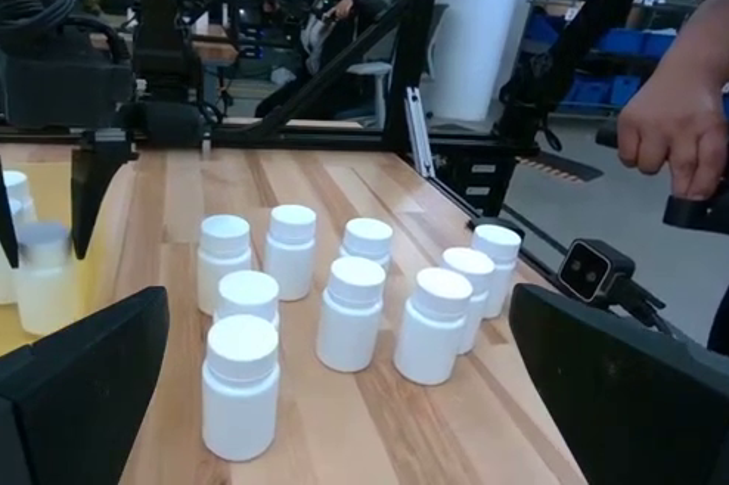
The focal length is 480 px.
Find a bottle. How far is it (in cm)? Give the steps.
Position in the image: (241, 366)
Opposite edges: (202, 387), (278, 387)
Span in pixels = 278 - 202 = 76 px
True span: about 3.8 cm
Depth = focal length * true span / span in pixels = 480 * 3.8 / 76 = 24.0 cm
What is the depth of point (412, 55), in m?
0.735
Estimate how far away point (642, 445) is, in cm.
7.0
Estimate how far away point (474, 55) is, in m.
3.766
